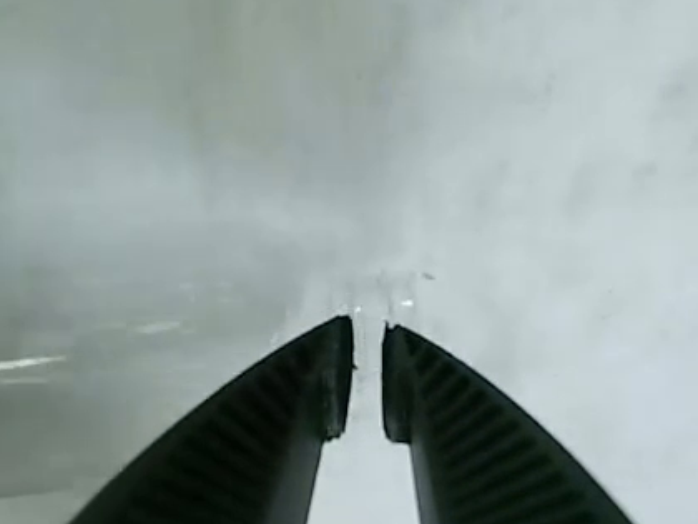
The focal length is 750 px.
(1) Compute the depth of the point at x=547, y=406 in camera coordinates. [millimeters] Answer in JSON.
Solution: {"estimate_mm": 167}
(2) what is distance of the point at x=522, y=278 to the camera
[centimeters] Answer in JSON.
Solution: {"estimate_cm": 15.6}
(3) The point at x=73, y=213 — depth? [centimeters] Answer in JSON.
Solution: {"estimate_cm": 15.5}
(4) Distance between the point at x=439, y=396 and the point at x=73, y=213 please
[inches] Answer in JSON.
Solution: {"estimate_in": 3.4}
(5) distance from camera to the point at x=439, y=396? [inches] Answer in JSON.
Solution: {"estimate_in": 4.6}
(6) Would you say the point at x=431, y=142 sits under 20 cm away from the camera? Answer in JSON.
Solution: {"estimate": true}
